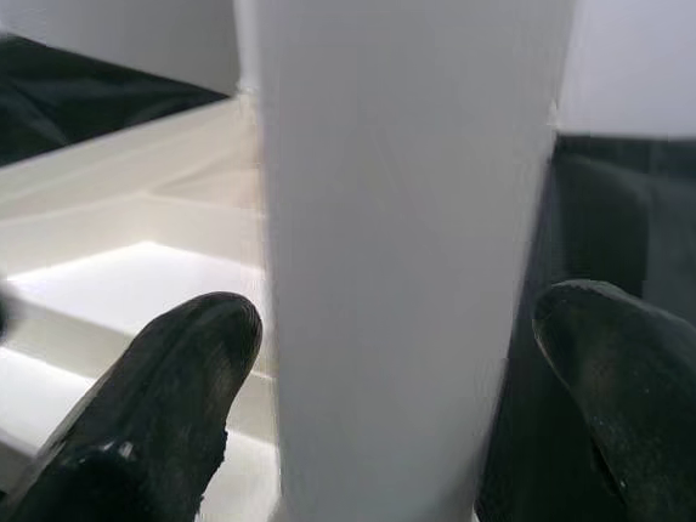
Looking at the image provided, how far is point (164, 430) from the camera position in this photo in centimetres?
6.4

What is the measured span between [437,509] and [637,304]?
0.148ft

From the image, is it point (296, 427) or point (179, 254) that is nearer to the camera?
point (296, 427)

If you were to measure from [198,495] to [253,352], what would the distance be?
3.2cm

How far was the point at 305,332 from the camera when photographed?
6.5cm

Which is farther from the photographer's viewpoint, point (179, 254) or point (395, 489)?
point (179, 254)

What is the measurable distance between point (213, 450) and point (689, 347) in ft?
0.23

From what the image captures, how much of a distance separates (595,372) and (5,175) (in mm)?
408

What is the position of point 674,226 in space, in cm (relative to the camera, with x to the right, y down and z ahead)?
(19.3, -2.0, 28.5)

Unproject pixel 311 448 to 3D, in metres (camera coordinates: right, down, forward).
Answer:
(-0.005, 0.026, 0.070)

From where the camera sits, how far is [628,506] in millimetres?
59

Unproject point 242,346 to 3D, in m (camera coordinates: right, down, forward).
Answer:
(-0.020, 0.016, 0.093)

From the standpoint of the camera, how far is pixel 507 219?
60mm

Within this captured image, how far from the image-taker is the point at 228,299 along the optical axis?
3.71 inches

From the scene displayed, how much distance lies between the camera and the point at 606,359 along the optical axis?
0.249 ft

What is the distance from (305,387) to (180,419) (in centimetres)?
1.8

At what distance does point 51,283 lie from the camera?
11.05 inches

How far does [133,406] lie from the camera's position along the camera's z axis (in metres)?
0.06

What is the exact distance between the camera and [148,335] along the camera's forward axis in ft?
0.24
